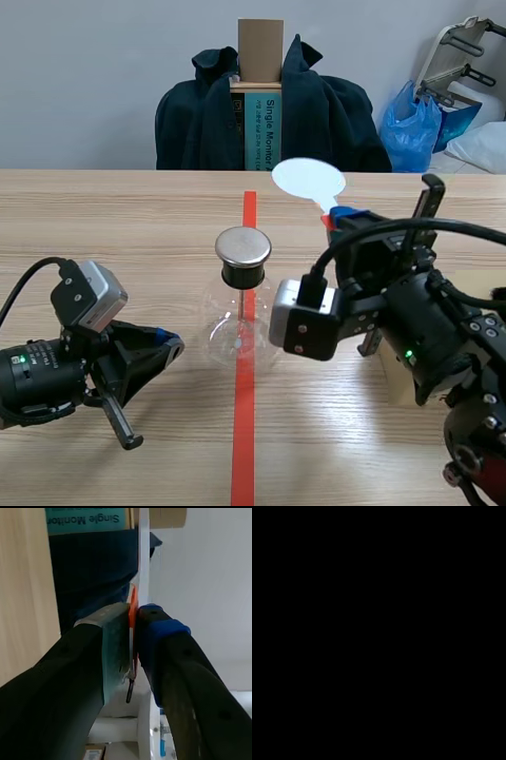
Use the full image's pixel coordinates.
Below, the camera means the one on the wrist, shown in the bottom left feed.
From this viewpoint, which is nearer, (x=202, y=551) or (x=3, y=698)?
(x=3, y=698)

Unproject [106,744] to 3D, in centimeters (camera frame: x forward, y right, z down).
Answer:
(233.8, -13.6, 78.5)

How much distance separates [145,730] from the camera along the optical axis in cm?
209.7

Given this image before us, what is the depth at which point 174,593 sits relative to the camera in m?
1.533

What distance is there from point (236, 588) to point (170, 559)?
0.375 meters

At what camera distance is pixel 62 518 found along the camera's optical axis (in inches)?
20.32

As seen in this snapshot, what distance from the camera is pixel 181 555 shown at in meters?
1.261

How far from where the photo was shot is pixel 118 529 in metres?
0.522

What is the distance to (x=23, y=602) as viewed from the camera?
0.394 meters

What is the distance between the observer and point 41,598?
44.0cm

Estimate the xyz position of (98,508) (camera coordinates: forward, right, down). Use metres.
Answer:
(0.511, -0.046, -0.208)

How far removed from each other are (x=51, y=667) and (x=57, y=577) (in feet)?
1.548

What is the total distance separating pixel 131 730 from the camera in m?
2.232

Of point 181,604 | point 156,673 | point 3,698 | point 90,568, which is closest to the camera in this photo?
point 3,698

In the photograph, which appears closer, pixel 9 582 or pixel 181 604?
pixel 9 582

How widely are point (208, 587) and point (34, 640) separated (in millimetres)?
1169

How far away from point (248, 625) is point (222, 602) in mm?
314
